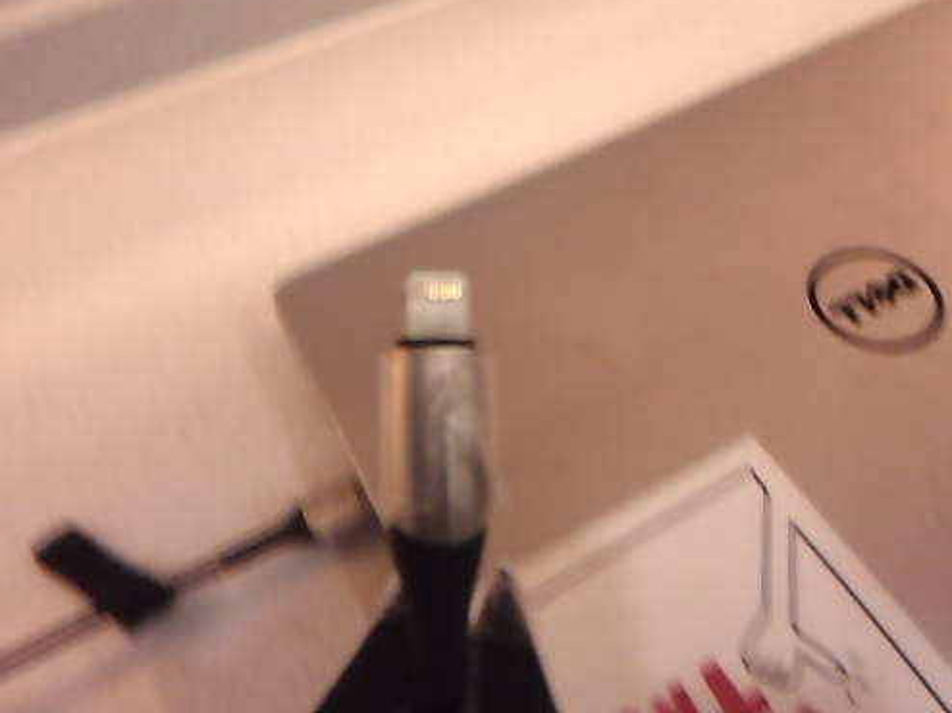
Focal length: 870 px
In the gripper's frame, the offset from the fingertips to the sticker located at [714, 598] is 51 millimeters right, 98 millimeters down and 82 millimeters forward.
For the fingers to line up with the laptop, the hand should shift 112 millimeters right.
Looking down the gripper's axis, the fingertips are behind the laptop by 184 millimeters.
